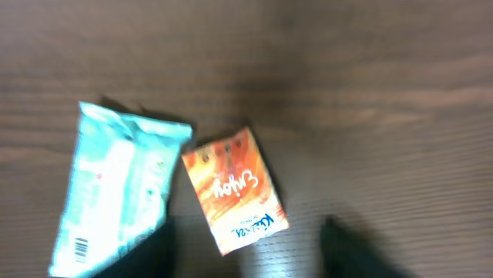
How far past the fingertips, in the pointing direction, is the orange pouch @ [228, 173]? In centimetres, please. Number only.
7.0
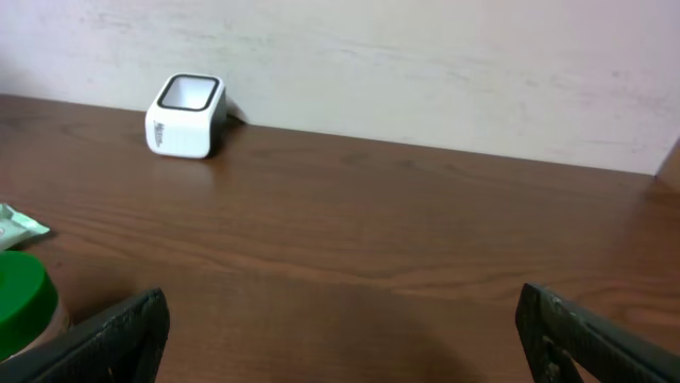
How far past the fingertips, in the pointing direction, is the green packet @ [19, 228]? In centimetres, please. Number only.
19.5
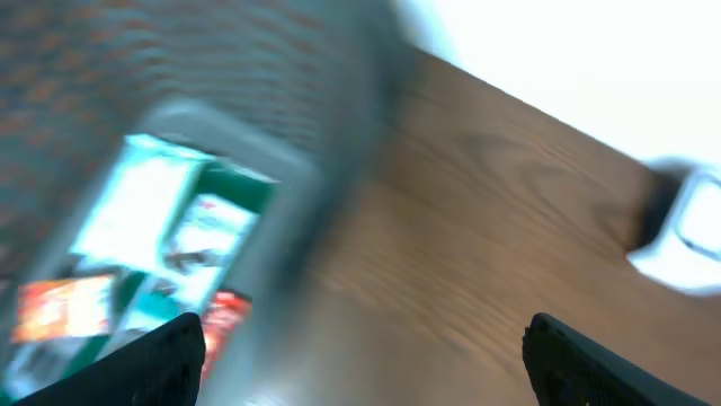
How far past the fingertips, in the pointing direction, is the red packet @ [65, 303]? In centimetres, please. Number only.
19.8
